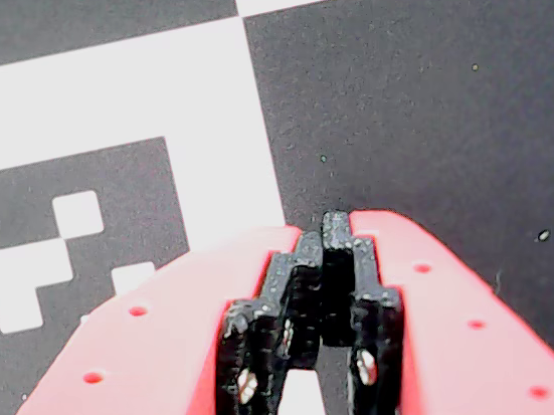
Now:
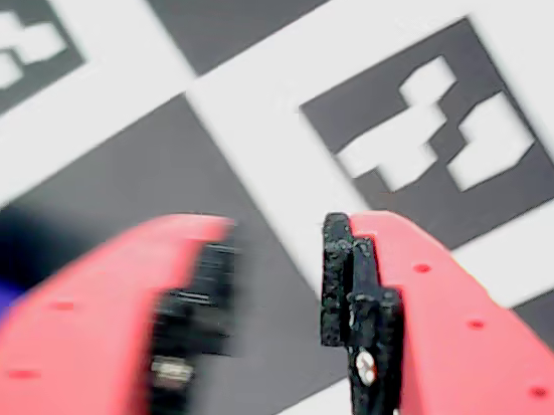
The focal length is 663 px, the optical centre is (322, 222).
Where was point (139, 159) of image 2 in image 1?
out of view
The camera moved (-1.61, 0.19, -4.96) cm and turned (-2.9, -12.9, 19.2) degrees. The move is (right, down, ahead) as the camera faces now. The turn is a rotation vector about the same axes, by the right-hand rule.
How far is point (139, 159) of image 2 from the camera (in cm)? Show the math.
Same point in image 1: out of view, so can't triangulate
Depth by eye ~ 21.9 cm
